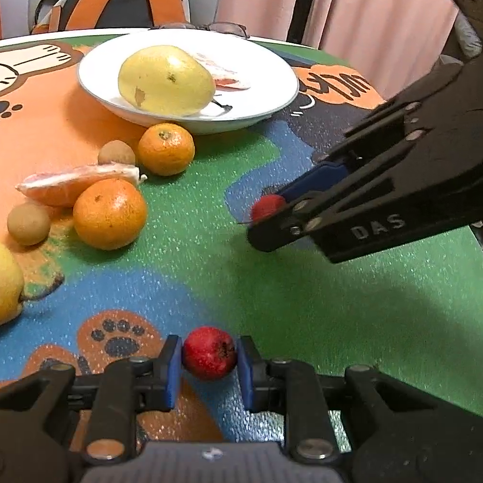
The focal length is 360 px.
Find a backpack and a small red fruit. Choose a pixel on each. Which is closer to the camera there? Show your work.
Backpack: pixel (119, 1), depth ≈ 59.2 cm
Small red fruit: pixel (210, 353), depth ≈ 14.3 cm
Comparison: 14.3 < 59.2
Answer: small red fruit
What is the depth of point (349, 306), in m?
0.212
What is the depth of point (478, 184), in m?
0.079
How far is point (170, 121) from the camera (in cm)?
24.4
